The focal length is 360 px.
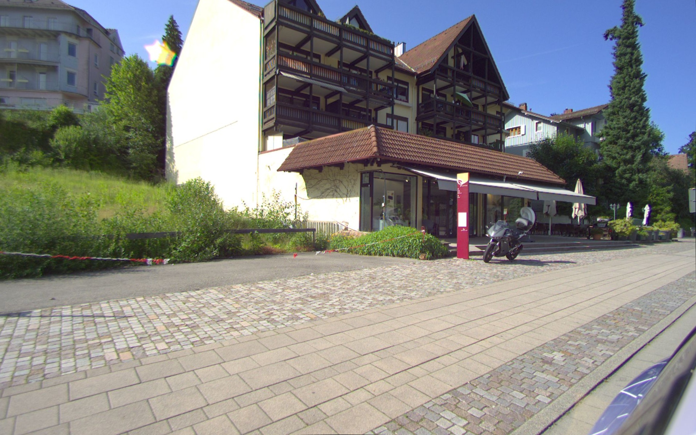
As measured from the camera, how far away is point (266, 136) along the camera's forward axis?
2132cm

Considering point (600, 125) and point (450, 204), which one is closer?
point (450, 204)

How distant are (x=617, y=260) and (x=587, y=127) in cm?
3398

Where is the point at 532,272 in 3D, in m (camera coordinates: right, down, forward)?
(4.67, 1.39, 8.86)

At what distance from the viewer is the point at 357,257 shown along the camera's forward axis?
11.2 m

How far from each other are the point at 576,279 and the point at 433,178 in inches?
253

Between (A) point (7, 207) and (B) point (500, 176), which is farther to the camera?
(B) point (500, 176)

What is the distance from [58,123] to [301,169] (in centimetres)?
2713

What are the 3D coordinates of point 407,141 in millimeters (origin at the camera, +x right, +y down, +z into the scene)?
(2675, -2857, 14875)

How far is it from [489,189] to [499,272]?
6.10 m

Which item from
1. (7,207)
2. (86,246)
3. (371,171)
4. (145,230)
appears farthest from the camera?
(371,171)

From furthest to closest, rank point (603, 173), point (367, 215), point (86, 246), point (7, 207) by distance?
point (603, 173) > point (367, 215) > point (86, 246) > point (7, 207)

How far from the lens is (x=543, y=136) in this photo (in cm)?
3879

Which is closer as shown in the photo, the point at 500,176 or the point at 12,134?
the point at 500,176

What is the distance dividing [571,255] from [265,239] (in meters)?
11.9

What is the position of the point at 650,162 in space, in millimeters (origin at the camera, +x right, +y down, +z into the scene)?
(31176, -4981, 36546)

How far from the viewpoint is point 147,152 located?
1383 inches

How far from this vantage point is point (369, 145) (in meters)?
13.6

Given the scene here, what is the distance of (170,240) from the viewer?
10.9 m

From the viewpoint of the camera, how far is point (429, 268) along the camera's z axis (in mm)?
8974

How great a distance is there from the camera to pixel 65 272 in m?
8.48

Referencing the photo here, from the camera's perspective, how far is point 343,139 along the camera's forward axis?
15416 mm

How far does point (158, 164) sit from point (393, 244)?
31.2 metres
